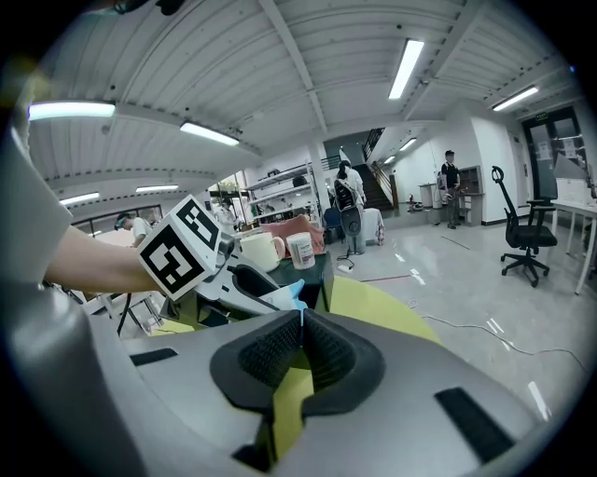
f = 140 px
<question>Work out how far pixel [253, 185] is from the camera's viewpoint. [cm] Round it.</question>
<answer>Roughly 363 centimetres from the viewpoint.</answer>
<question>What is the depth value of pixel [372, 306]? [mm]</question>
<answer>Maybe 261 millimetres.</answer>
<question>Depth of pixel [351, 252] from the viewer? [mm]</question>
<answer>I'd estimate 2590 millimetres.</answer>
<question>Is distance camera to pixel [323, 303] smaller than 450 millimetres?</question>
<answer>Yes.</answer>
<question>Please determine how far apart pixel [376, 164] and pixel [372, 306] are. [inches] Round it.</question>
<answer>They're about 251 inches apart.</answer>
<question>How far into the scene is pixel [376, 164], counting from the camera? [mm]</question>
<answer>Around 4924 millimetres.</answer>
